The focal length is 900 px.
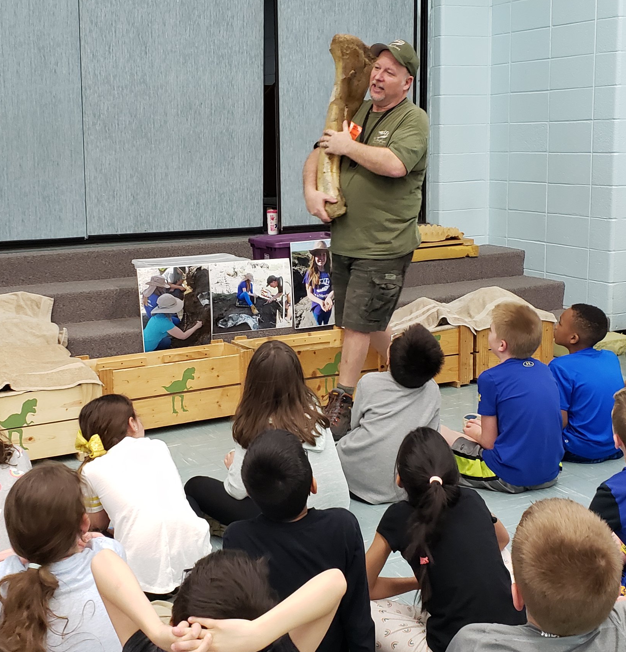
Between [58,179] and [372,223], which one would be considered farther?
[58,179]

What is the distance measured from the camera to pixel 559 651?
1325mm

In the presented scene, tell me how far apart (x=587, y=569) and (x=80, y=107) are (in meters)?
4.75

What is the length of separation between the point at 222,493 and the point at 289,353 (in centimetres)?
50

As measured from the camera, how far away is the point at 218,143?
5.82 m

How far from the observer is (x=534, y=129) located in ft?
19.9

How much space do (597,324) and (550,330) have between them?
55.3 inches

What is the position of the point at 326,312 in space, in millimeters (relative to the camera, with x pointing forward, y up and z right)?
(4799, 74, 70)

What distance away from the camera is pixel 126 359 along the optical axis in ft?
13.3

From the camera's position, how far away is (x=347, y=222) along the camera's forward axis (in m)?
4.07

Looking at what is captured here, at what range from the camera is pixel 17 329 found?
14.0 feet

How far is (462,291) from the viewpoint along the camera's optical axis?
5.45 m

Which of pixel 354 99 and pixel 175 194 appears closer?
pixel 354 99

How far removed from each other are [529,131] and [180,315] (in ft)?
9.95

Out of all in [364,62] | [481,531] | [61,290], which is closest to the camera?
[481,531]

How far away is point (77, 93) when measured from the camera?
5343 mm

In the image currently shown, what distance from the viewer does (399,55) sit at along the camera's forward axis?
3.80 meters

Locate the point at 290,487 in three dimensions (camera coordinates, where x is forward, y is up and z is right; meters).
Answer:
(1.90, -0.34, -0.05)

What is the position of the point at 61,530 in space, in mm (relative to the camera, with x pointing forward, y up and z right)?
(1673, -384, -473)

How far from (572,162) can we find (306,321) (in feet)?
7.35

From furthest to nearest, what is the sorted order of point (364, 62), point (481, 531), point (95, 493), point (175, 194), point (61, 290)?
point (175, 194), point (61, 290), point (364, 62), point (95, 493), point (481, 531)

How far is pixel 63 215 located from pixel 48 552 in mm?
4017

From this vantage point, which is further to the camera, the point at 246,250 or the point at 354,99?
the point at 246,250
